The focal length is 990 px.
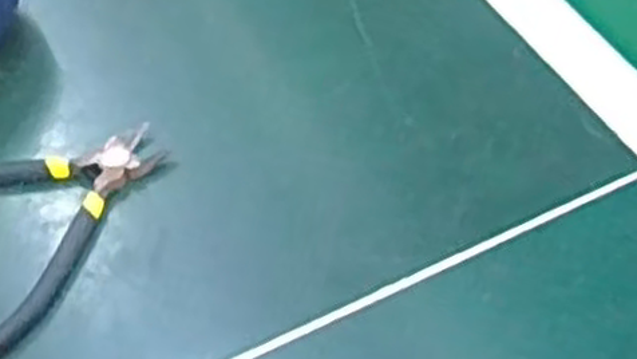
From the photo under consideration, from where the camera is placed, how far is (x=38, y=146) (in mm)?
519

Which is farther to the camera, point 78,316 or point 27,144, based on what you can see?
point 27,144

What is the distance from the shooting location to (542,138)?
1.792 ft

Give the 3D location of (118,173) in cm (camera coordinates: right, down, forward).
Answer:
(-10.3, -0.3, 50.8)

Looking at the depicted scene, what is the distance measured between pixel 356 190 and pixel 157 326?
0.126 meters

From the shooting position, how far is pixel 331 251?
0.491m

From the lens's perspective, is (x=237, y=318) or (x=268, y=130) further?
(x=268, y=130)

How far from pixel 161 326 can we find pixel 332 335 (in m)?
0.080

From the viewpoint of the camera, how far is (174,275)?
0.482 metres

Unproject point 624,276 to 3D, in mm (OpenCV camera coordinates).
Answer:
(148, 47, 490)

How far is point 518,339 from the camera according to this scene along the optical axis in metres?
0.465

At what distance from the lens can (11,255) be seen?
0.479 metres

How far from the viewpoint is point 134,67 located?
0.563 m

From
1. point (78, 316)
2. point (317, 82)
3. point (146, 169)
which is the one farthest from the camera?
point (317, 82)

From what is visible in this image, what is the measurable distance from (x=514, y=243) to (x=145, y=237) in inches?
7.25

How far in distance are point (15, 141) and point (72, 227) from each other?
6.8 centimetres

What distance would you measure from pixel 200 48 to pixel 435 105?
0.458ft

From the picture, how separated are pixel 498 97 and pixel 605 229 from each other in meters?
0.102

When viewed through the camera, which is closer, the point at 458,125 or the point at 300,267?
the point at 300,267

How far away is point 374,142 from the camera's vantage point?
21.32 inches

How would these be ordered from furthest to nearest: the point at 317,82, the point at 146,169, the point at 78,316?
the point at 317,82 > the point at 146,169 > the point at 78,316

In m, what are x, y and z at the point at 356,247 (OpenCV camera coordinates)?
(0.019, 0.033, 0.493)

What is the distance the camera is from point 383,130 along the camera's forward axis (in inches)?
21.55
